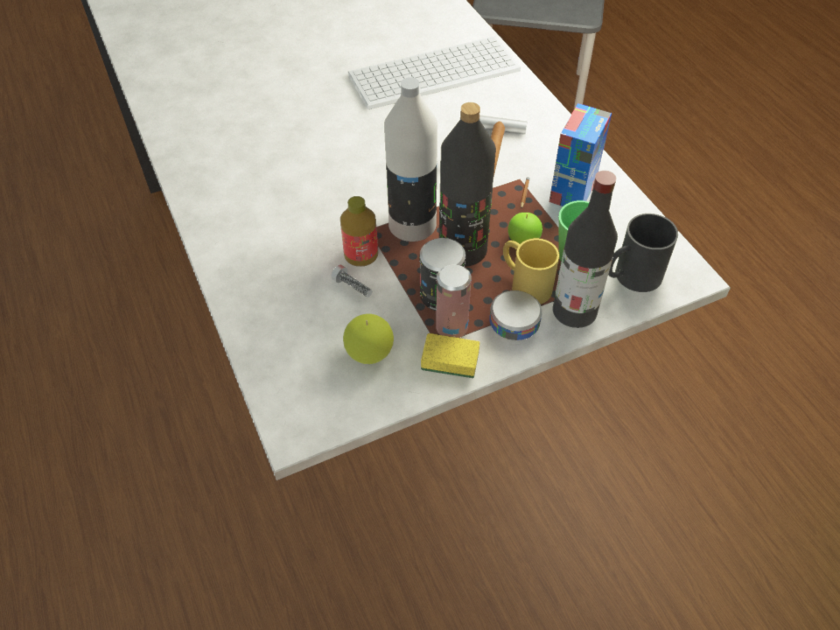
Distance of the sponge at pixel column 450, row 355 from the lens? Roughly is fine. Tell me briefly. It's 1.3 m away.
Could you estimate how far the mug at pixel column 641, row 260 is from the camera? Roughly is fine. Tell me briefly. Its depth is about 1.4 m.
Range to the box at pixel column 579, row 155? Roughly is fine. Tell me briefly. I'd say 1.4 m.
farther from camera: the keyboard at pixel column 434, row 71 or the surface at column 813, row 159? Tell me briefly. My answer is the surface at column 813, row 159.
Guess how far the surface at column 409, row 214 is from the lens. Roughly is fine. Tell me briefly. It's about 1.4 m away.
